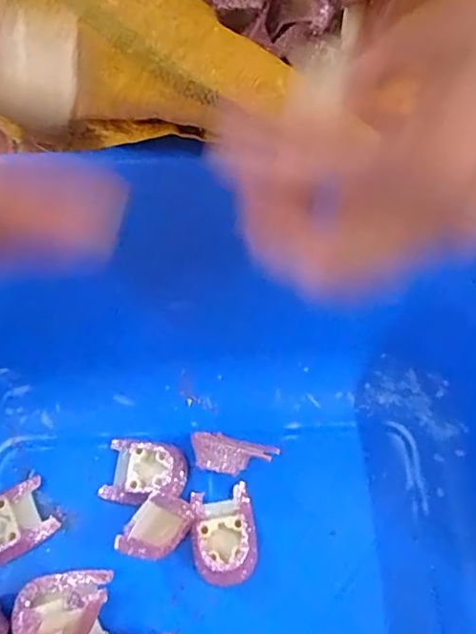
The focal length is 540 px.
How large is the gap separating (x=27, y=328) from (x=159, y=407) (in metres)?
0.106

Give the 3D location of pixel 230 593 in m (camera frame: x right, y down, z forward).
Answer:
(-0.005, 0.171, 0.359)

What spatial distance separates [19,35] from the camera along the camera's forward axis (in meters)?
0.154

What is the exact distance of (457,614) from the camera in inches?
13.67

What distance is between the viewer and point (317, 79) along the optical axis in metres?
0.172

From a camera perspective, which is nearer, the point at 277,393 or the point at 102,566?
the point at 102,566

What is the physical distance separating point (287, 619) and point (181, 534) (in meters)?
0.082

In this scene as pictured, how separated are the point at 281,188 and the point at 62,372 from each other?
0.260m

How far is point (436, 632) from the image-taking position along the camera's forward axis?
35.0 centimetres

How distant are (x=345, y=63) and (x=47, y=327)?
279mm

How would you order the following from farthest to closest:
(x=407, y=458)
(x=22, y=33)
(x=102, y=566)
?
(x=407, y=458) → (x=102, y=566) → (x=22, y=33)

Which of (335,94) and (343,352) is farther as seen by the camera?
(343,352)

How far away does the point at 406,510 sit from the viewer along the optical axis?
14.81 inches

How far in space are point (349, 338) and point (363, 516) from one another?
0.118 m

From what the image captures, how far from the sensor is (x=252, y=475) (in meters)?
0.384

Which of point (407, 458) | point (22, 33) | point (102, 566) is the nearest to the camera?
point (22, 33)

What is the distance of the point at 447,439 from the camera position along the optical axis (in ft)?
1.257

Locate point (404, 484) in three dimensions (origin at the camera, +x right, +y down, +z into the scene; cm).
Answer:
(11.3, 11.2, 38.2)

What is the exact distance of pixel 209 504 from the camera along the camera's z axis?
1.217ft

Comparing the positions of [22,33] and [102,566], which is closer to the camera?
[22,33]

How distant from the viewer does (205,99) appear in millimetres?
230

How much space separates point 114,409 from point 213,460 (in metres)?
0.085

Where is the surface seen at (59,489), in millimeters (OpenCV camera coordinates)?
(-120, 114, 376)
